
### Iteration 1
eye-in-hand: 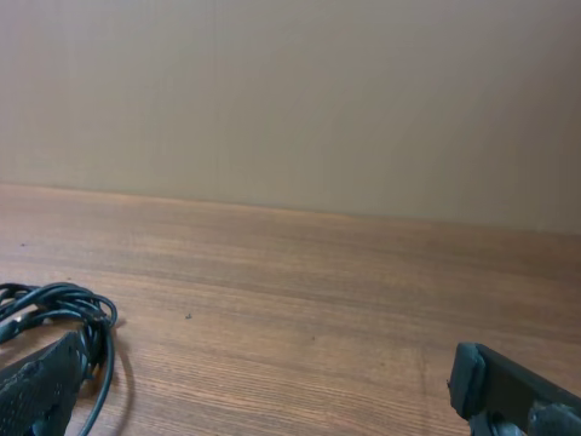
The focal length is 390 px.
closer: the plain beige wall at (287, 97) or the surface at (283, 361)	surface at (283, 361)

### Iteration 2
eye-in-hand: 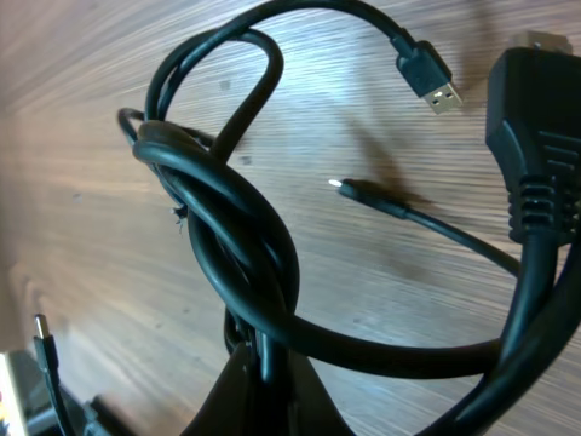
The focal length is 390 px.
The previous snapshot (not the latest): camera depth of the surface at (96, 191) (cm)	68.3
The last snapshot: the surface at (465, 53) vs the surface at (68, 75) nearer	surface at (465, 53)

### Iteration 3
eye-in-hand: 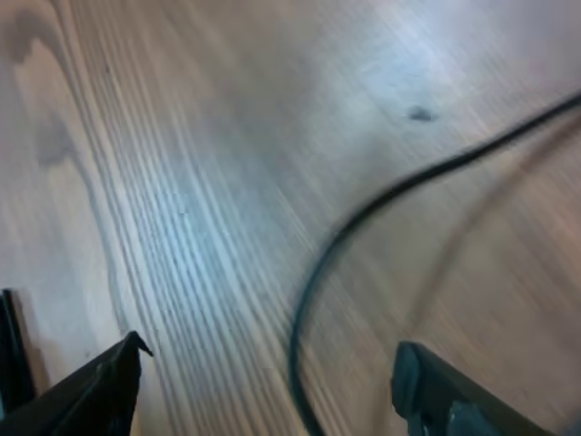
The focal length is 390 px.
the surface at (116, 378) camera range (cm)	7.8
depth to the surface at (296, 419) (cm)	20.8
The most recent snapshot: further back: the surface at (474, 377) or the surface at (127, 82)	surface at (127, 82)

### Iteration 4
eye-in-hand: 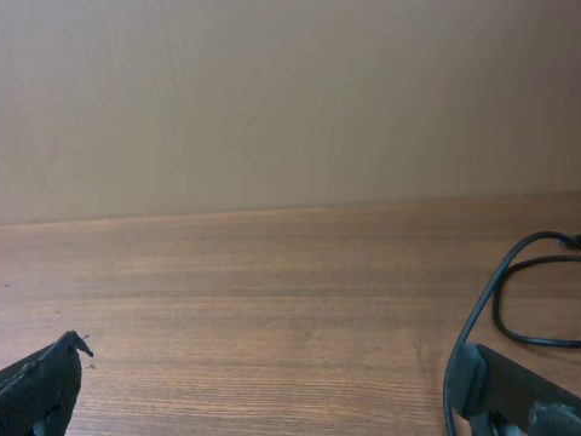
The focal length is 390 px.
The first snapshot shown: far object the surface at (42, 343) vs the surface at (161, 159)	surface at (161, 159)
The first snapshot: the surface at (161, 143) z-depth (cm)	63.9
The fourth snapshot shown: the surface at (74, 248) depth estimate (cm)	58.0
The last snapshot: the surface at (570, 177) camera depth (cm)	59.4
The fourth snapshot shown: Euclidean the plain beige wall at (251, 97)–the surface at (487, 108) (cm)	33.1
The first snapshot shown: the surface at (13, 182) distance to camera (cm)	71.4
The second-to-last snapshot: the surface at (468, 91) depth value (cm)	18.9
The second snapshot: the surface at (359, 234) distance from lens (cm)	23.1
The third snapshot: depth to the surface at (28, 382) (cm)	30.1
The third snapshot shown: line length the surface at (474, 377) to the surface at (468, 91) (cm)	13.1
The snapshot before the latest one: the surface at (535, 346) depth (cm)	16.7
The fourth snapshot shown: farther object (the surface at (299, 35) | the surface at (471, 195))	surface at (471, 195)
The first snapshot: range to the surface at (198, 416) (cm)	29.2
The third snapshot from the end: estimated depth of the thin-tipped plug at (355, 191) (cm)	22.2
